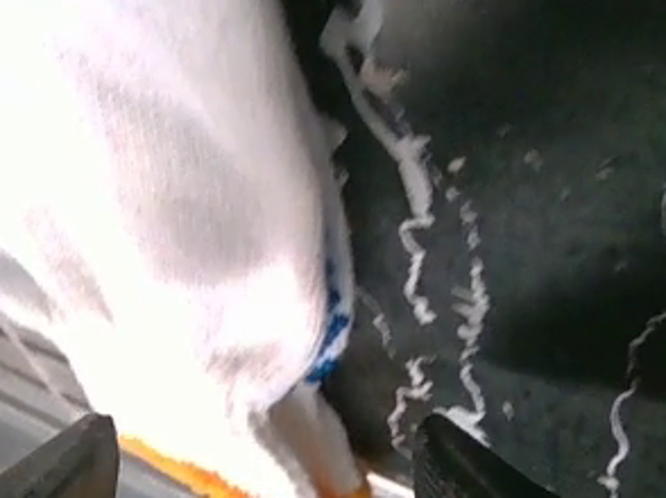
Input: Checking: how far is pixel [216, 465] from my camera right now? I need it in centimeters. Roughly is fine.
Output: About 20 cm.
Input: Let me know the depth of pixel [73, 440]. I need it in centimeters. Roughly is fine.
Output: About 12 cm.
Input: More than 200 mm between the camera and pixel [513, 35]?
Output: No.
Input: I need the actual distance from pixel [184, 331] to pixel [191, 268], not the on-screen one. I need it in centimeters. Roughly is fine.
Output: About 2 cm.
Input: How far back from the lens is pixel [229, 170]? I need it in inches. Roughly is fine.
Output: About 5 in.
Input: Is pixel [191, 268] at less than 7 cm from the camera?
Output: No.
